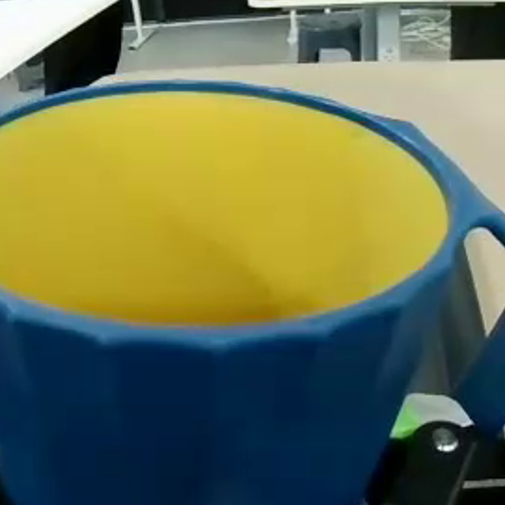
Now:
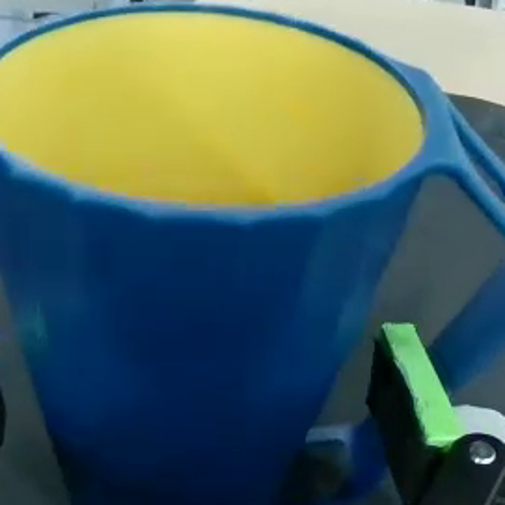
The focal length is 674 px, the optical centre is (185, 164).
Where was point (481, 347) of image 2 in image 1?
on the gripper
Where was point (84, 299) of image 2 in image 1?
moved
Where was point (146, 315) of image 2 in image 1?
moved
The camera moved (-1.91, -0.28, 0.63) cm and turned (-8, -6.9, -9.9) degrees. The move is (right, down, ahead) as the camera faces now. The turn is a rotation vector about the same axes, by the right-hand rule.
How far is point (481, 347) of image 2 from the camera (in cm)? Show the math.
Match in image 1: it moves with the camera, so can't triangulate
Estimated depth ≈ 11.8 cm
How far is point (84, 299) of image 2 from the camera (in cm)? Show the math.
Match in image 1: it moved, so can't triangulate
Estimated depth ≈ 9.4 cm
